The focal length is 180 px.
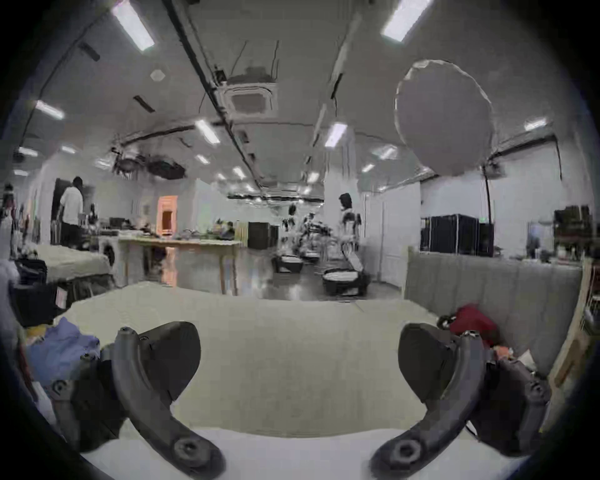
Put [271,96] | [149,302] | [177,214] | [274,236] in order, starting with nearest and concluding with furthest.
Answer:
[149,302] → [271,96] → [177,214] → [274,236]

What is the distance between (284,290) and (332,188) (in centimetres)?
441.2

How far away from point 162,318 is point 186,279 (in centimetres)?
269.5

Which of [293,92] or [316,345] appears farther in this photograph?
[293,92]

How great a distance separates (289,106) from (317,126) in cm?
122.3

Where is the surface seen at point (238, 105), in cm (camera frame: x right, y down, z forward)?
(-114.8, -251.5, 257.4)

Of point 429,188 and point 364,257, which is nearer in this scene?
point 364,257

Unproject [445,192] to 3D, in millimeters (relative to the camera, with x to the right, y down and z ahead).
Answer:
(6085, -2006, 5650)

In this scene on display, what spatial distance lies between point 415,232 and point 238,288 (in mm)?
2950

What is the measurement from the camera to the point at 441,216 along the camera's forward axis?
330.5cm

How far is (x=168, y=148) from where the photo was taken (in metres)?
5.770

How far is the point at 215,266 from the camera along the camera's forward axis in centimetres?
427.2

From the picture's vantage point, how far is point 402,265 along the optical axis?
265.7cm

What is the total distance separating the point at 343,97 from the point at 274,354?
19.253ft

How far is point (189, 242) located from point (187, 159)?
23.957 ft

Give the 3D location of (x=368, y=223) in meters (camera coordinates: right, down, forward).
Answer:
(1.566, -0.370, 3.843)

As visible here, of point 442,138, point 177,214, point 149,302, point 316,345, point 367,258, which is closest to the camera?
point 316,345

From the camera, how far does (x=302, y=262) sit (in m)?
3.918

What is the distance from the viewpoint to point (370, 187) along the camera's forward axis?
832.9 cm

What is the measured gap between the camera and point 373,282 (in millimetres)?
3284

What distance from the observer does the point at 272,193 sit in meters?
8.482

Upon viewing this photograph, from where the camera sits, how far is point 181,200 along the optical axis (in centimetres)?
611.2

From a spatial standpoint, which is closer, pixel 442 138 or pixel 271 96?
pixel 442 138
